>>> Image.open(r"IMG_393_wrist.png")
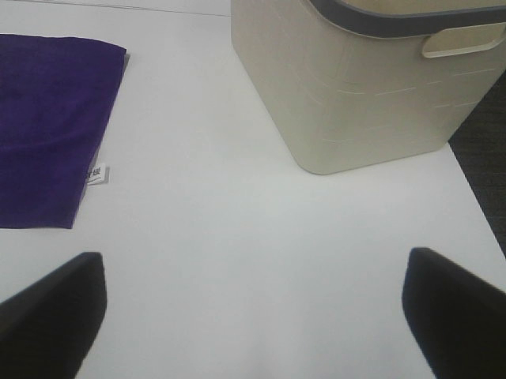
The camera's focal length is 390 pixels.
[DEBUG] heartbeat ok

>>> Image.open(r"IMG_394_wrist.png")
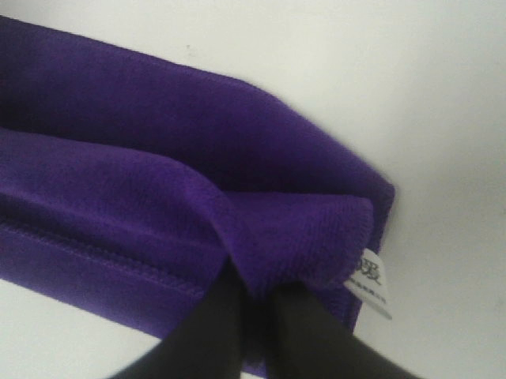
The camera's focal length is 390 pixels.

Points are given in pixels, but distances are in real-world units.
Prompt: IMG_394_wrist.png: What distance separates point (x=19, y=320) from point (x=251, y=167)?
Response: 165 mm.

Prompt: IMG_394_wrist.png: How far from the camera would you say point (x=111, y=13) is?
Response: 225 mm.

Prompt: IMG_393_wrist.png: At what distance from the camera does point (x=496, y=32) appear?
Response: 348 mm.

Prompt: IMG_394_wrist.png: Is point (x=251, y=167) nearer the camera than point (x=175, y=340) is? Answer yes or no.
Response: No.

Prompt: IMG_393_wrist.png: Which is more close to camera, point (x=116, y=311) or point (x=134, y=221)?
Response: Point (x=116, y=311).

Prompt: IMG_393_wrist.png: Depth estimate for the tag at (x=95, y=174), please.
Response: 435 mm.

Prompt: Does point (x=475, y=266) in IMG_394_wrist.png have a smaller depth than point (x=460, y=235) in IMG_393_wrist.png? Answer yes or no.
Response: Yes.

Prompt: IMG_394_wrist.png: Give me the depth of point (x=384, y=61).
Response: 193 mm.

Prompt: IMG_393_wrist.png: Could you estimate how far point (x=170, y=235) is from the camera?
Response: 396 mm.

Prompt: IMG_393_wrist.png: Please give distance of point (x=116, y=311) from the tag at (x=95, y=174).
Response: 157 mm.

